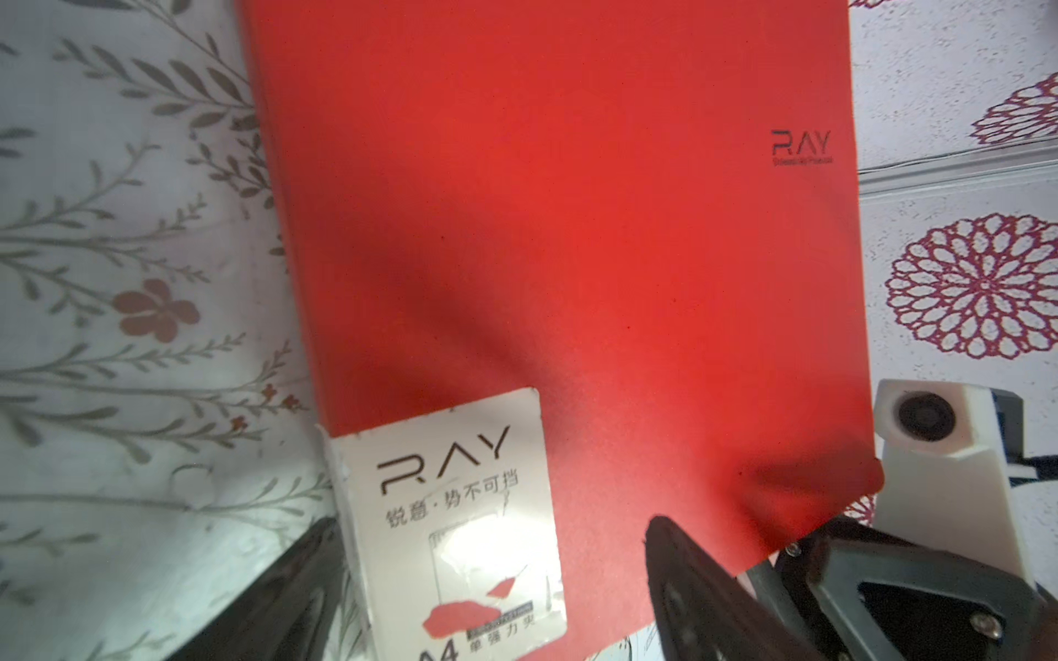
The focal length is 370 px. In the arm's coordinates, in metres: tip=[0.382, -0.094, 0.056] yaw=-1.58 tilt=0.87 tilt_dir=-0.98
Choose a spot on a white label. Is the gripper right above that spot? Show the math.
White label: pixel (442, 485)
Spot straight below the gripper: (494, 541)
Offset right in the image: about -0.012 m
Offset up in the image: about 0.016 m
Image right, in the arm's axes = (cos(yaw), sin(yaw)) = (cos(-1.58), sin(-1.58)) = (-0.009, -1.000)
Image up, in the arm's axes = (-sin(yaw), cos(yaw)) = (1.000, -0.009)
Move = offset right * image right + offset up * image up = -0.012 * (-0.009, -1.000) + 0.016 * (1.000, -0.009) = (0.016, 0.012) m
Target = tip + move = (0.382, -0.094) + (0.016, 0.012) = (0.398, -0.082) m
Length of the move = sqrt(0.016^2 + 0.012^2) = 0.02000 m
Lined up (within 0.02 m)? 0.02000 >= 0.02, so no
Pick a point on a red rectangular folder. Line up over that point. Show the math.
Red rectangular folder: pixel (567, 182)
Spot straight below the gripper: (494, 541)
Offset right in the image: about 0.029 m
Offset up in the image: about 0.091 m
Image right, in the arm's axes = (cos(yaw), sin(yaw)) = (cos(-1.58), sin(-1.58)) = (-0.009, -1.000)
Image up, in the arm's axes = (-sin(yaw), cos(yaw)) = (1.000, -0.009)
Move = offset right * image right + offset up * image up = 0.029 * (-0.009, -1.000) + 0.091 * (1.000, -0.009) = (0.091, -0.030) m
Target = tip + move = (0.382, -0.094) + (0.091, -0.030) = (0.473, -0.124) m
Length of the move = sqrt(0.091^2 + (-0.030)^2) = 0.096 m
Lined up already (within 0.02 m)? 0.096 >= 0.02, so no
